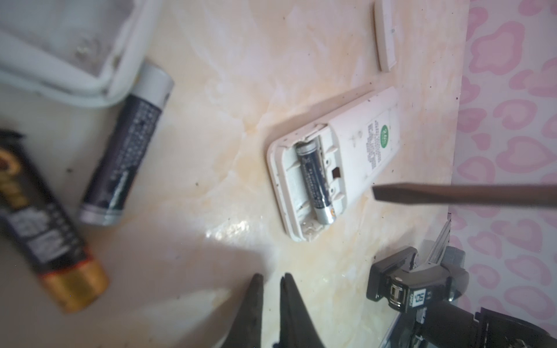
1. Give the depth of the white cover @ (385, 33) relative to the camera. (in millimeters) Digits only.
153
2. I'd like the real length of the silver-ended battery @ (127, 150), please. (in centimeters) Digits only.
4.3
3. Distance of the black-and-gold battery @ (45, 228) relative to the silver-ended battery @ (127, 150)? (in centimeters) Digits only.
2.3
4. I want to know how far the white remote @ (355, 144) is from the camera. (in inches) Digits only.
4.3
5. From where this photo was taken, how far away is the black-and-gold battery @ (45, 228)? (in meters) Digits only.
0.044
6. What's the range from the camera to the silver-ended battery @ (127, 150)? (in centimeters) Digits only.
5.2
